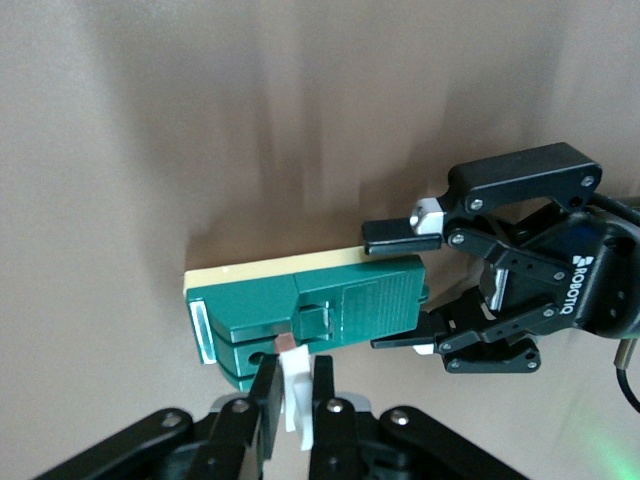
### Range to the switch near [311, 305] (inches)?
Approximately 7.5 inches.

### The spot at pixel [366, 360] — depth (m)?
Approximately 0.262 meters.

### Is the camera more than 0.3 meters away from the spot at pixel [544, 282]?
No.

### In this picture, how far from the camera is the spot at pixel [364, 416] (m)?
Approximately 0.120 meters.

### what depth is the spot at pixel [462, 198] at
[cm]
Approximately 17.2 centimeters.

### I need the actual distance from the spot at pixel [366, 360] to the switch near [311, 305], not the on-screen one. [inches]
Approximately 3.7 inches.

